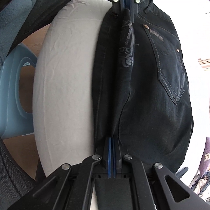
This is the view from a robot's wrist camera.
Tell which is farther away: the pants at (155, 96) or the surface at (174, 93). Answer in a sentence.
Checking the pants at (155, 96) against the surface at (174, 93), the farther from the camera turns out to be the surface at (174, 93).
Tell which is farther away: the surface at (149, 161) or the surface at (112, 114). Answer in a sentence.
Checking the surface at (149, 161) against the surface at (112, 114), the farther from the camera turns out to be the surface at (149, 161).
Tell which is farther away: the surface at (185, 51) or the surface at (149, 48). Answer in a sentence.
Checking the surface at (185, 51) against the surface at (149, 48), the farther from the camera turns out to be the surface at (185, 51).
